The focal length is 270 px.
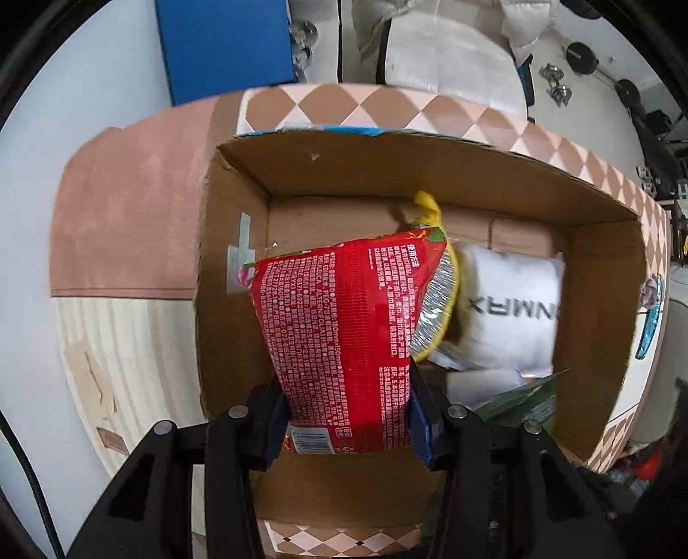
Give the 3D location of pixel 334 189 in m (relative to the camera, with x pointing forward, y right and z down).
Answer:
(0.196, -0.009, -0.080)

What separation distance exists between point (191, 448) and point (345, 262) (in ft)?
0.246

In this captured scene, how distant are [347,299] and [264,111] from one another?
0.235 m

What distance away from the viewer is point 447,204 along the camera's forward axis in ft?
0.691

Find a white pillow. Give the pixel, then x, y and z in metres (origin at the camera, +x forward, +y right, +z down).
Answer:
(512,310), at (0.166, 0.122, 0.014)

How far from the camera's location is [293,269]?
0.259 ft

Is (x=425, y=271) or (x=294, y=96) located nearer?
(x=425, y=271)

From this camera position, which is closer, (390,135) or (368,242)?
(368,242)

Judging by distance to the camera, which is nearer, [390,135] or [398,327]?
[398,327]

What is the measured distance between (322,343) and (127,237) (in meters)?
0.295

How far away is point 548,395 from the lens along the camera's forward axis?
0.347 ft

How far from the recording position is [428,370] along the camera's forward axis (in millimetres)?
228

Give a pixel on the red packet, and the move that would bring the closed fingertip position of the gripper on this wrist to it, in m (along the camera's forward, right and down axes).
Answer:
(344,327), offset (-0.052, 0.000, -0.024)

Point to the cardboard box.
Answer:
(232, 207)

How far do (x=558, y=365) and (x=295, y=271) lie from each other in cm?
31.7

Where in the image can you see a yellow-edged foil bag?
(438,276)

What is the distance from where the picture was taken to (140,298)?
0.233 metres

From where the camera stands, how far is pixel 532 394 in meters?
0.108

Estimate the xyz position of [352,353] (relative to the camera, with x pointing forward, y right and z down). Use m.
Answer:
(0.080, 0.002, 0.019)

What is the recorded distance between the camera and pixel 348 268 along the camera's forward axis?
3.00 inches

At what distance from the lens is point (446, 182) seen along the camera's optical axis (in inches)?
6.59
